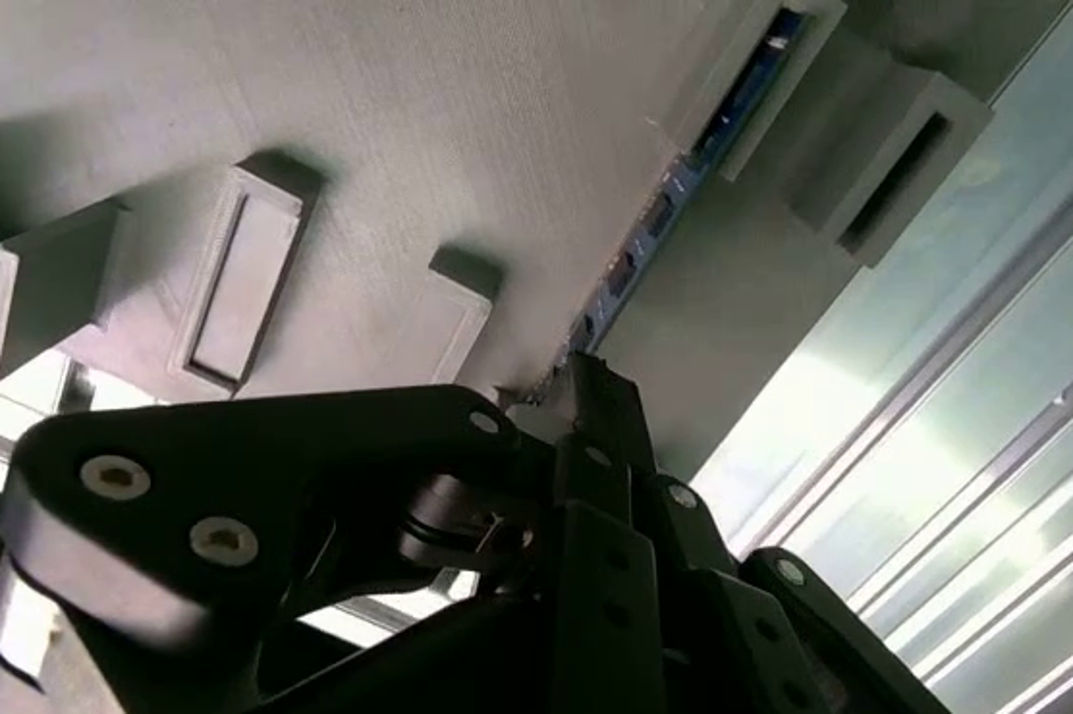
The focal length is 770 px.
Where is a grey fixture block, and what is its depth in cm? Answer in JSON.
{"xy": [269, 201], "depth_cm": 16.8}
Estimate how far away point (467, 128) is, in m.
0.169
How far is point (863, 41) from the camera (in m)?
0.157
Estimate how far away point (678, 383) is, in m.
0.200
